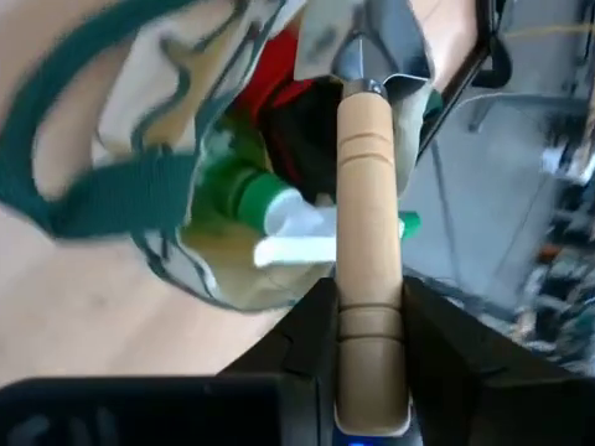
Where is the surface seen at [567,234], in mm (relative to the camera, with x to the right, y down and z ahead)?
(3759, 165, 5333)

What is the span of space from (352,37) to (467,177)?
309.5cm

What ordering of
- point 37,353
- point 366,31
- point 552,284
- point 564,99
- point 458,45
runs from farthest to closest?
point 552,284
point 564,99
point 458,45
point 37,353
point 366,31

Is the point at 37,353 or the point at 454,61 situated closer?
the point at 37,353

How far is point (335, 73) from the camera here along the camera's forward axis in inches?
5.08

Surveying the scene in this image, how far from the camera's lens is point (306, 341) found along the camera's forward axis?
0.229ft

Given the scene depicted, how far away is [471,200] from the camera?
315.8cm

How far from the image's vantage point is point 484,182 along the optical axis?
10.643ft

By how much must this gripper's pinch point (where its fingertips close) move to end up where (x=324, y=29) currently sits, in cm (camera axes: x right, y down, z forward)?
(-0.8, -8.6, 3.0)

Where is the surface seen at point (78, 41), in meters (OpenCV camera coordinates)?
(-0.117, -0.097, 0.222)

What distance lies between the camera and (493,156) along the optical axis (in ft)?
10.569

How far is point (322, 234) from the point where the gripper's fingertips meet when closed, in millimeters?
102

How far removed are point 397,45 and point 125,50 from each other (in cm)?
17.3

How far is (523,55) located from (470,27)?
291.6cm

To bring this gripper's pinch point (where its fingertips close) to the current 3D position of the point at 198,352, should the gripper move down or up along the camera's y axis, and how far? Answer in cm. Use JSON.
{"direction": "down", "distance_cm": 9.5}

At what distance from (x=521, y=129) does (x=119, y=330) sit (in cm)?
398.8

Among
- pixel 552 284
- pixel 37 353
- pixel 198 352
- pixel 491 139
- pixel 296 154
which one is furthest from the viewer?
pixel 552 284

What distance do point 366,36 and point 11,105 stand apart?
7.32 inches

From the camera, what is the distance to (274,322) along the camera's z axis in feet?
1.404

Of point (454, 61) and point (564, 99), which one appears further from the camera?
point (564, 99)

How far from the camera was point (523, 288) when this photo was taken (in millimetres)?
5457

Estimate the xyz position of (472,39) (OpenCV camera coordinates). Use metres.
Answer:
(0.255, -0.268, 0.567)

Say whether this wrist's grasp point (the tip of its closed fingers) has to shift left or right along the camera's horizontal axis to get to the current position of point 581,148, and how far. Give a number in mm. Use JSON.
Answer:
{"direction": "right", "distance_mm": 1783}

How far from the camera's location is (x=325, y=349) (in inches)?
2.69

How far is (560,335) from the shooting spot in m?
4.878

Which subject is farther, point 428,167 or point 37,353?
point 428,167

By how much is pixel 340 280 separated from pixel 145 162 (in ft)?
0.390
